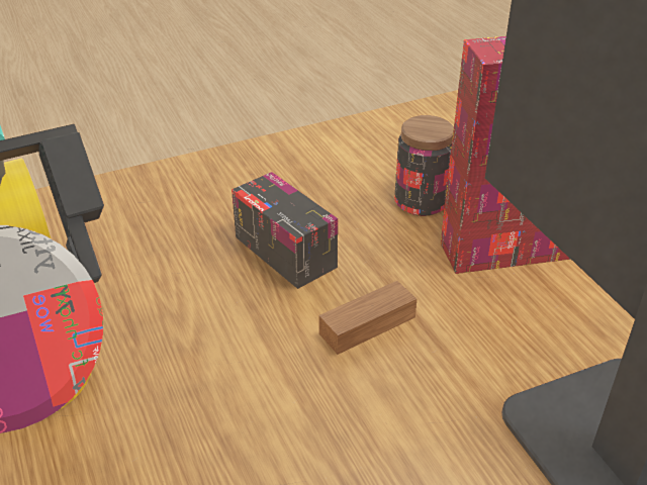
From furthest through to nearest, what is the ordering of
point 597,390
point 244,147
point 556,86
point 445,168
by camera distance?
point 244,147
point 445,168
point 597,390
point 556,86

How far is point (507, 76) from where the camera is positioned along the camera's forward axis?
0.75 metres

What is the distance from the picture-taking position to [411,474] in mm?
709

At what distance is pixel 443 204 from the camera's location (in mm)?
1014

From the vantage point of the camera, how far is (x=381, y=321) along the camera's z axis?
83.9cm

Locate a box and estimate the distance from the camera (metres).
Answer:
(285, 228), 0.875 metres

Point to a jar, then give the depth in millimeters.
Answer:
[423,165], 966 millimeters

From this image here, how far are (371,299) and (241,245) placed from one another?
20.6cm

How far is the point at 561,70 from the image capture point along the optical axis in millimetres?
670

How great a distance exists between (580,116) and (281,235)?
14.24 inches

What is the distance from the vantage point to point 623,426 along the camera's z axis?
0.67 metres

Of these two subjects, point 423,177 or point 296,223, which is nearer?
point 296,223

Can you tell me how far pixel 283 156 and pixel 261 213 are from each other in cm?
25.3

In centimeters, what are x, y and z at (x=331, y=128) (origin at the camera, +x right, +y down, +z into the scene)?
(1.2, -17.5, 119.9)

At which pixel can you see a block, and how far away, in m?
[367,316], 0.831 m

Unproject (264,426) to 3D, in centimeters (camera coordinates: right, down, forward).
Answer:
(-5.7, 17.8, 75.2)

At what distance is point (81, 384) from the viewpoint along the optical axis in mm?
323

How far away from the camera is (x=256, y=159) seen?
1131 mm

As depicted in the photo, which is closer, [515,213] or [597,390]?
[597,390]

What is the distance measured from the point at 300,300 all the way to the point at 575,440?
0.33 meters
